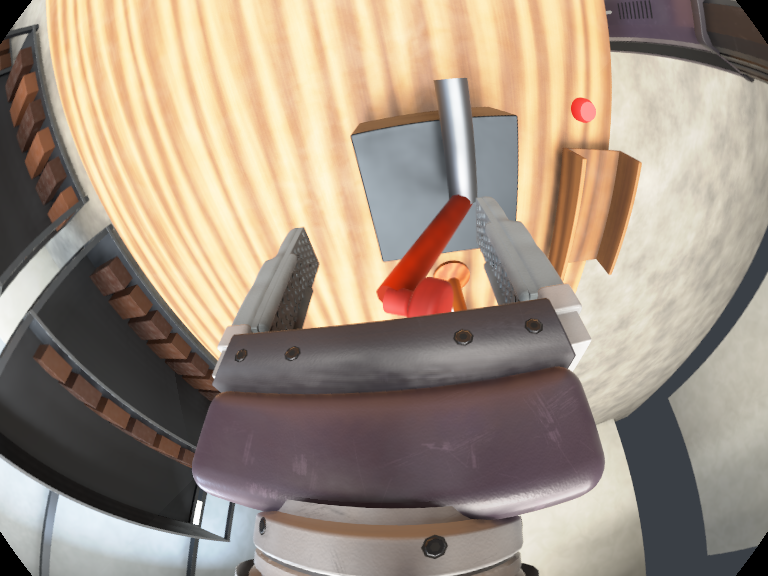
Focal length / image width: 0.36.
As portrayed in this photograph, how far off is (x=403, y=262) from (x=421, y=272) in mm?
14

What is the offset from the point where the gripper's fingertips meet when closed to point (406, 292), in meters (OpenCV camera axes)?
(0.009, 0.034, 0.013)

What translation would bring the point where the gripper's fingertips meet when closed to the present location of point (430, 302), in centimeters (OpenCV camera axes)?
(2.0, 3.9, -0.9)

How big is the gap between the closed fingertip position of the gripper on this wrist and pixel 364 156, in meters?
0.144

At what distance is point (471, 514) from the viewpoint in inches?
1.33

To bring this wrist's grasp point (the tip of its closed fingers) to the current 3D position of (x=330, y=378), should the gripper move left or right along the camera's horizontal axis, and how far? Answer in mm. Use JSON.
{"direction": "left", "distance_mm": 17}

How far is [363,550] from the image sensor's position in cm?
2.7

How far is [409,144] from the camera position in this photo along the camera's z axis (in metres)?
0.242

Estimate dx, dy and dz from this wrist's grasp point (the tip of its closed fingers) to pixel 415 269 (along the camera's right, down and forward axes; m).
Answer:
(0.016, 0.019, 0.028)

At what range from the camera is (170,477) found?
1.664m

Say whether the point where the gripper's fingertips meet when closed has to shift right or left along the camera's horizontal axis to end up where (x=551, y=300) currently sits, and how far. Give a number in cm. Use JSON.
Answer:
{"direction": "right", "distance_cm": 4.6}

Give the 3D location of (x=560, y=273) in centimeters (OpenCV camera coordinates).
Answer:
(29.7, -2.4, 39.5)

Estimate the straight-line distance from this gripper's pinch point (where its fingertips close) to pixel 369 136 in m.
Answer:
0.145

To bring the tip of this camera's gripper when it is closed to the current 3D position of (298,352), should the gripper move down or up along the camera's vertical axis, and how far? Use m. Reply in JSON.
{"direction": "down", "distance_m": 0.048}

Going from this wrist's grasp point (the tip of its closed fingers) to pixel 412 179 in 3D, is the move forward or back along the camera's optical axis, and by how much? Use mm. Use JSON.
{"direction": "forward", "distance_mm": 117}

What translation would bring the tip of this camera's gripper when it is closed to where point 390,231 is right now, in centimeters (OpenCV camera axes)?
(0.3, -3.3, 16.0)

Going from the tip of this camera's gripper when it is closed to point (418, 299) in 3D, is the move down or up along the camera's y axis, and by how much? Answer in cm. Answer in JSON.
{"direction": "down", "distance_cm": 3.7}

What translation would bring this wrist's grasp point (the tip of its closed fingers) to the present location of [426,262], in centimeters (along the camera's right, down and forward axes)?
(2.5, 1.4, 3.6)

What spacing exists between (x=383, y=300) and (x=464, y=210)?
5.01 inches

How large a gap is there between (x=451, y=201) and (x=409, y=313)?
13.8 cm
